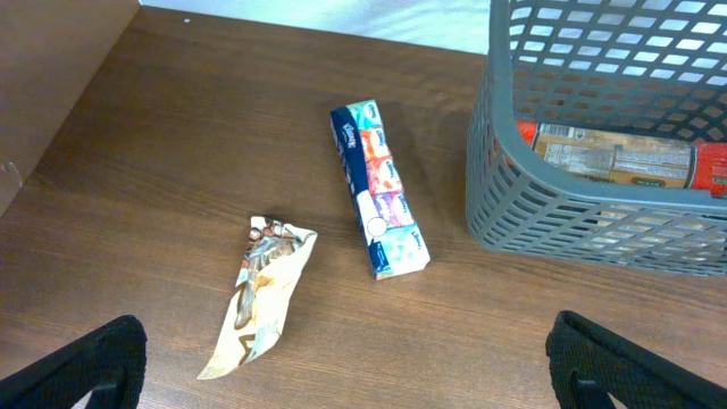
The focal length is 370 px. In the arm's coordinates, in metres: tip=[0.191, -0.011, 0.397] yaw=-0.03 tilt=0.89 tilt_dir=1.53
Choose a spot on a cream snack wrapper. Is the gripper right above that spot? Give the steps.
Cream snack wrapper: pixel (281, 243)
Where the gripper would land: (357, 368)
Gap right in the image ~ -0.100 m
Gap up in the image ~ 0.145 m
Image right, in the arm's axes = (cos(yaw), sin(yaw)) = (cos(-0.03), sin(-0.03)) = (1.000, -0.030)
Image up, in the arm's axes = (-sin(yaw), cos(yaw)) = (0.030, 1.000)
Move = gap right * image right + gap up * image up = -0.100 * (1.000, -0.030) + 0.145 * (0.030, 1.000) = (-0.096, 0.148) m
New position = tip + move = (0.191, -0.011) + (-0.096, 0.148) = (0.095, 0.137) m
Length of the move = sqrt((-0.096)**2 + 0.148**2) = 0.176 m
Lined up (within 0.02 m)? 0.176 >= 0.02, so no
